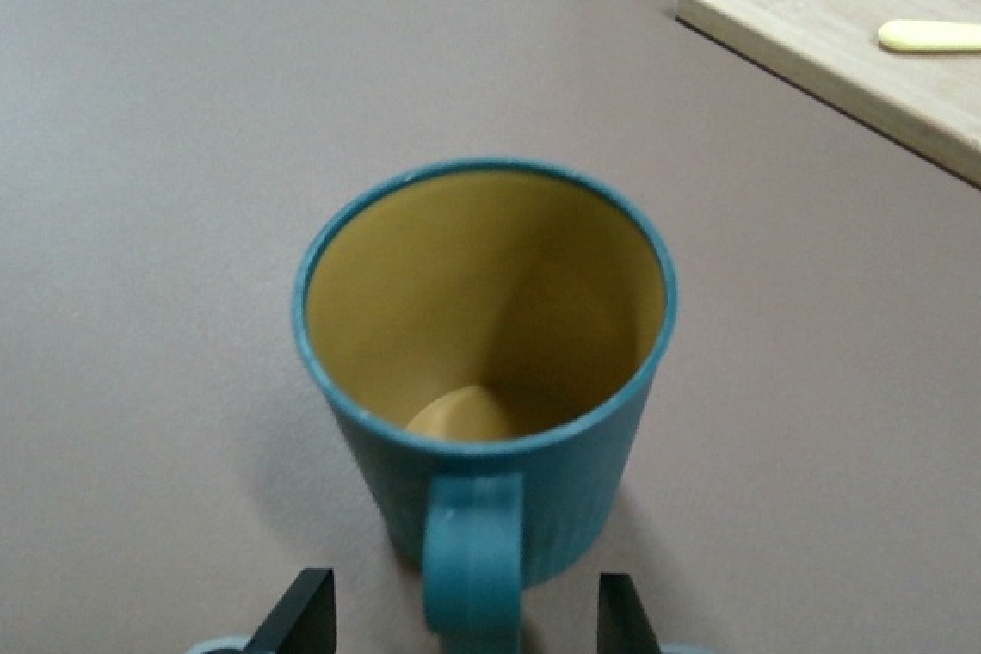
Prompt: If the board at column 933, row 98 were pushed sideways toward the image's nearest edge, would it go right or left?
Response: right

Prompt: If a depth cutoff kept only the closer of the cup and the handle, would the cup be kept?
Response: no

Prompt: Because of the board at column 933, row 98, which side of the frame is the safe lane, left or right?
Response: left

